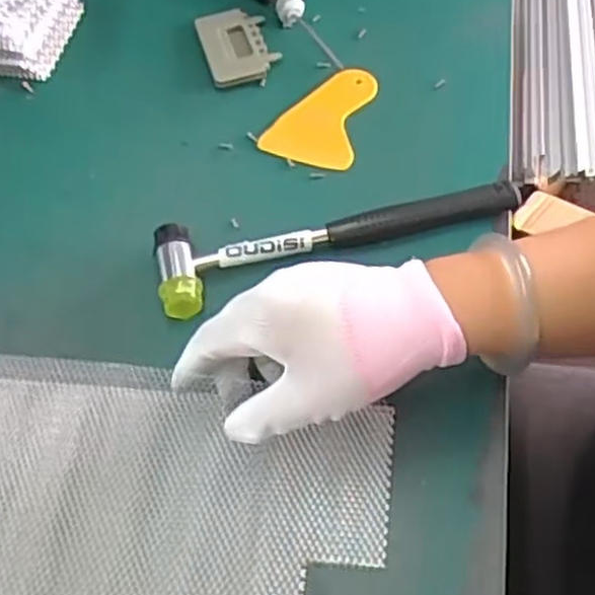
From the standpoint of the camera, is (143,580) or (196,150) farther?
(196,150)

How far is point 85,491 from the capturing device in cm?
42.4

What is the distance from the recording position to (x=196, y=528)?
423 mm

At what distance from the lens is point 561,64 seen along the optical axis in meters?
0.981

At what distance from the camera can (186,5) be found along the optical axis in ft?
2.097

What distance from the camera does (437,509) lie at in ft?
1.382

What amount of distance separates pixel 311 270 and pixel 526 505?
0.899 feet

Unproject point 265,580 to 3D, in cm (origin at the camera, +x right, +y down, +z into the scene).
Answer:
(-1.6, 14.4, 41.2)

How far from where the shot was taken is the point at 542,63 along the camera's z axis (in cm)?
96.8

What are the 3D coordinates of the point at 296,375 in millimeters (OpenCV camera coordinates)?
(0, 39, 394)

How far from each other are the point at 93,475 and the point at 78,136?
0.894 ft

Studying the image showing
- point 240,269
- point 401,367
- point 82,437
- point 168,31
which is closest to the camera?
point 401,367

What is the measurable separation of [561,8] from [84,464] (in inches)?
32.19

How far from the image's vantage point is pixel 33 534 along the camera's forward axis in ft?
1.375

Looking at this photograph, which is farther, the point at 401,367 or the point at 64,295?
the point at 64,295

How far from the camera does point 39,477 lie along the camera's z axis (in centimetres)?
42.4

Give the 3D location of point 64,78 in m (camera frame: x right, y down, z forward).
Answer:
(-0.184, -0.173, 0.601)

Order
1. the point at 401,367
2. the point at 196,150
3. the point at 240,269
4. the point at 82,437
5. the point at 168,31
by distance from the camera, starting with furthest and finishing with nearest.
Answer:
1. the point at 168,31
2. the point at 196,150
3. the point at 240,269
4. the point at 82,437
5. the point at 401,367

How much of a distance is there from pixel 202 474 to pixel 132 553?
0.051 meters

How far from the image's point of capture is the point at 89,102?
592 mm

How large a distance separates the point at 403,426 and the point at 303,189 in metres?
0.199

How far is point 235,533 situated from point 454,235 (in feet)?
0.751

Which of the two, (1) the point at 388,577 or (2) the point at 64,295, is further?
(2) the point at 64,295
